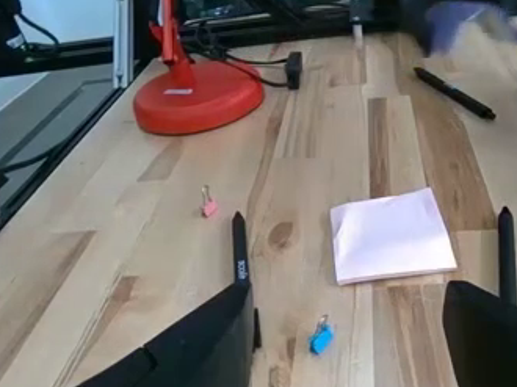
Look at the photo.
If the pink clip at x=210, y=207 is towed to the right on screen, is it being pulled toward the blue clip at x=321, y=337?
Yes
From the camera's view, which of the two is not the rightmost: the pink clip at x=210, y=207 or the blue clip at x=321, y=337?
The pink clip
